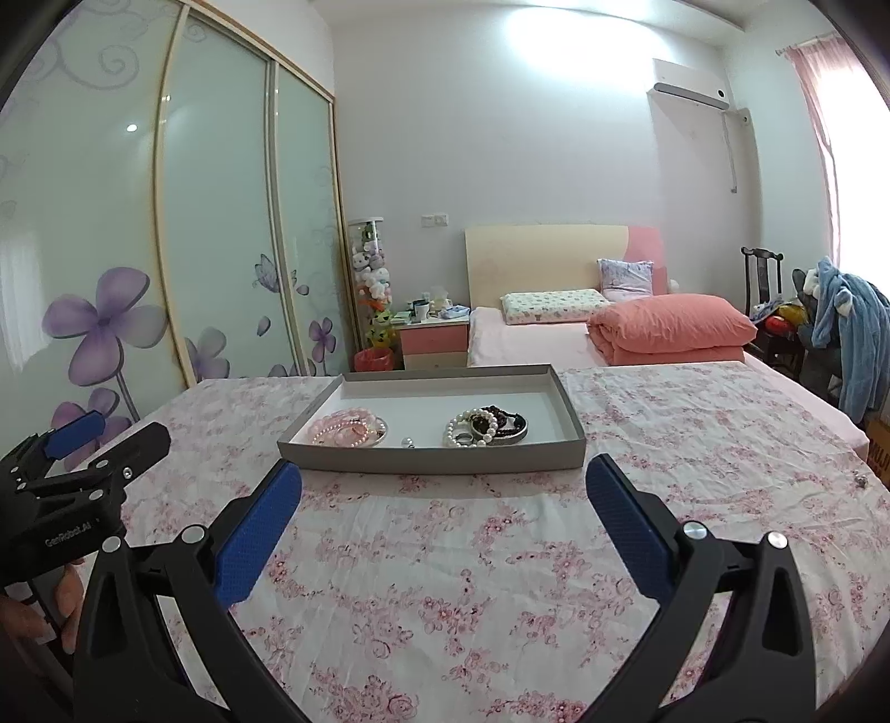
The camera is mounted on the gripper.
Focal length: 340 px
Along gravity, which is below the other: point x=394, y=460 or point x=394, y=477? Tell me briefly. The one that's lower is point x=394, y=477.
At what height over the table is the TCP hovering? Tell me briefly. The tool tip's height over the table is 0.143 m.
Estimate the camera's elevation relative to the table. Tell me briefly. The camera is 0.220 m above the table.
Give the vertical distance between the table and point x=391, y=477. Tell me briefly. Measured up from the table, point x=391, y=477 is at 0.000 m.
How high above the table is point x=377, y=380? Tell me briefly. Relative to the table, the height of point x=377, y=380 is 0.022 m.
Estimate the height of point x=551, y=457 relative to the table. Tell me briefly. Relative to the table, the height of point x=551, y=457 is 0.020 m.
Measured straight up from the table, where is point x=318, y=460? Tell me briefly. Measured up from the table, point x=318, y=460 is at 0.016 m.
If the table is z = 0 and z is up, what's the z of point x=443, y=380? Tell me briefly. Relative to the table, the height of point x=443, y=380 is 0.019 m.
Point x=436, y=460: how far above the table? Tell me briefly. Relative to the table, the height of point x=436, y=460 is 0.021 m.
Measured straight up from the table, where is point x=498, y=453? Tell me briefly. Measured up from the table, point x=498, y=453 is at 0.028 m.
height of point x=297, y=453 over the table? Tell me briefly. Measured up from the table, point x=297, y=453 is at 0.023 m.
